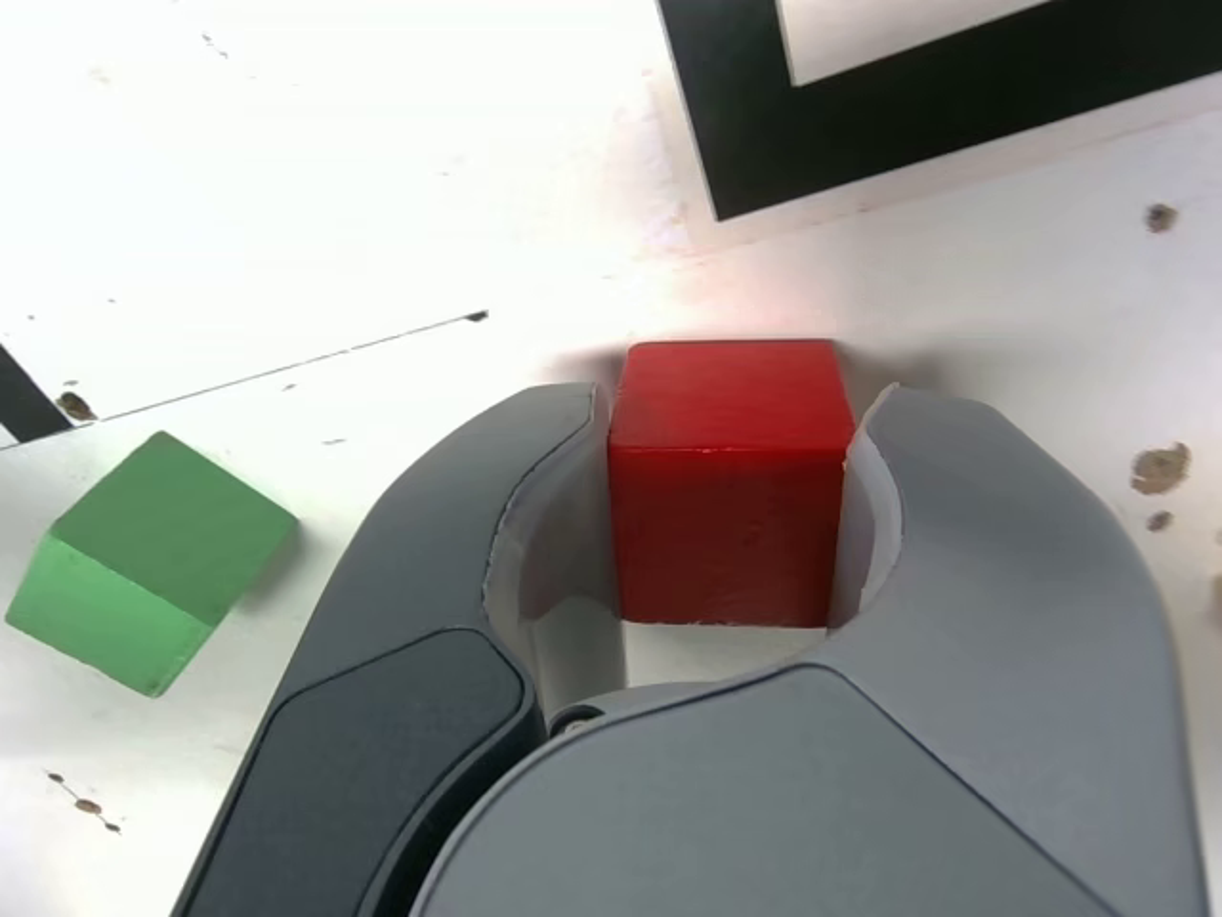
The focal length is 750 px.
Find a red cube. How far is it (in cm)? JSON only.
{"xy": [728, 480], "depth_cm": 11.5}
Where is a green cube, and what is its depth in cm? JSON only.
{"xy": [147, 556], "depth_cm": 16.5}
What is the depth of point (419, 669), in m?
0.07
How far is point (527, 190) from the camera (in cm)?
14.0
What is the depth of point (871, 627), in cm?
6.6
